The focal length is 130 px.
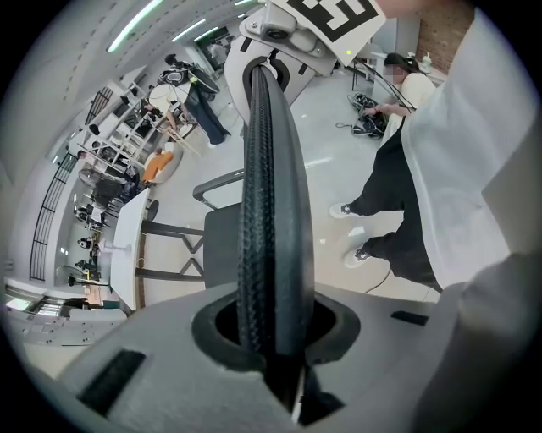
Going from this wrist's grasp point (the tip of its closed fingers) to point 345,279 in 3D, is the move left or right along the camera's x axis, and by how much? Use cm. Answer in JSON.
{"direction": "right", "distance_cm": 54.6}

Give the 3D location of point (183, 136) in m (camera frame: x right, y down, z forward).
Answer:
(-1.218, -1.114, 1.413)

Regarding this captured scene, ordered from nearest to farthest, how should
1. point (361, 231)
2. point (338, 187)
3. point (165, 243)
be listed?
point (361, 231) < point (338, 187) < point (165, 243)

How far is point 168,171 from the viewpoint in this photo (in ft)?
6.190

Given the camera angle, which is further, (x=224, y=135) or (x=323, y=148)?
(x=224, y=135)

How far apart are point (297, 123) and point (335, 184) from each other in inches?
39.25

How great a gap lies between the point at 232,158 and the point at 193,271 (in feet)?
4.797

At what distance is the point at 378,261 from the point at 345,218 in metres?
0.432

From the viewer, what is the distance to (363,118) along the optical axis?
1.065m

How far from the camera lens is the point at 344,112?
1.247 meters

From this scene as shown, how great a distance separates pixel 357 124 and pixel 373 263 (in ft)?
4.905

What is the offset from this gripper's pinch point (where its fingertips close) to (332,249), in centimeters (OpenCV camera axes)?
(46.2, 20.5, 79.5)

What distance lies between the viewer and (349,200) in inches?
38.06

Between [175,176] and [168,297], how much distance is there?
1.946 meters

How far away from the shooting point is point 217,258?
2.127 feet

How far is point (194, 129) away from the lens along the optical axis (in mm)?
1461

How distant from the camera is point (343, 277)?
819 millimetres

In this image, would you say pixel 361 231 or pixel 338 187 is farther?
pixel 338 187

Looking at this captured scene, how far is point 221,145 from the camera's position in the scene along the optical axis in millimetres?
1769

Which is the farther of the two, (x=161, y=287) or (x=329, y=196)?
(x=161, y=287)

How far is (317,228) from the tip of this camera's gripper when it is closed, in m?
0.948

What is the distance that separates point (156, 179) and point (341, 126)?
3016mm

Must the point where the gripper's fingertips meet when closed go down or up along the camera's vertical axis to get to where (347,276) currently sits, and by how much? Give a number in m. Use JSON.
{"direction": "down", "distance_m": 0.392}

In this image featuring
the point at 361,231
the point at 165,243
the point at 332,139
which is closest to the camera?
the point at 361,231

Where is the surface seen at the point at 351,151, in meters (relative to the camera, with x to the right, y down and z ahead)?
(0.802, -0.645, 1.080)

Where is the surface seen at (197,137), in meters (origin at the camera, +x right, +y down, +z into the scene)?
(-1.449, -1.570, 2.111)

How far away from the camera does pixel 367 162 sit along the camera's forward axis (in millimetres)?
997
